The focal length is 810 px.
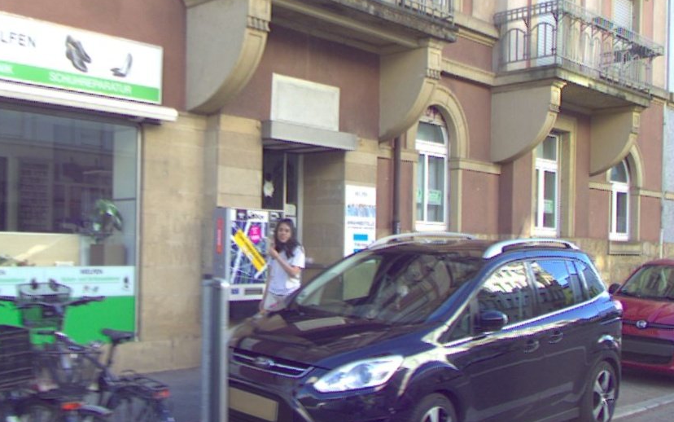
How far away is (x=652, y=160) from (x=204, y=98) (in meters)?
13.8

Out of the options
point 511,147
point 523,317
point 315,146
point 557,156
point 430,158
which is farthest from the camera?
point 557,156

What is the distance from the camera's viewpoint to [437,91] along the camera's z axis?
13.2 m

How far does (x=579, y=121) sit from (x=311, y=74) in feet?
25.4

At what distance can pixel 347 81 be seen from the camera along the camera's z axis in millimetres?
11052

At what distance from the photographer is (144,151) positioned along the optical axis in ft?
28.5

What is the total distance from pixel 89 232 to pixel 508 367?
15.6ft

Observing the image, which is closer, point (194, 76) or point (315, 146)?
point (194, 76)

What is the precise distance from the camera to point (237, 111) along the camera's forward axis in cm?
945

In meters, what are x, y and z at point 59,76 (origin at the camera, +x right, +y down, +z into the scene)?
(-2.74, -1.29, 7.72)

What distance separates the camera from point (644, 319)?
10.7m

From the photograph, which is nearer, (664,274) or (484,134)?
(664,274)

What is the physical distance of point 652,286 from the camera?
1148 centimetres

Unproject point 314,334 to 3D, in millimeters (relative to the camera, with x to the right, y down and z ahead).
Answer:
(-160, 810, 5557)

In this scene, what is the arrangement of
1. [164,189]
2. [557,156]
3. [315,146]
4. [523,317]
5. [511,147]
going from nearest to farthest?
[523,317] → [164,189] → [315,146] → [511,147] → [557,156]

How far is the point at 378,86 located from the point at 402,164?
4.59ft

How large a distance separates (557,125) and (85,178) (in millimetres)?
8852

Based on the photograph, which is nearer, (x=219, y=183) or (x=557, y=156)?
(x=219, y=183)

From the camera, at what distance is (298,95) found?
10306 mm

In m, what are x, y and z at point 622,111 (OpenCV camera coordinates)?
(5.25, -1.79, 16.81)

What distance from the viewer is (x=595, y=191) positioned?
17678 mm

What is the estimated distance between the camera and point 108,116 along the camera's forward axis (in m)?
8.37

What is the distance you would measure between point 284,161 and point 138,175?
219 inches
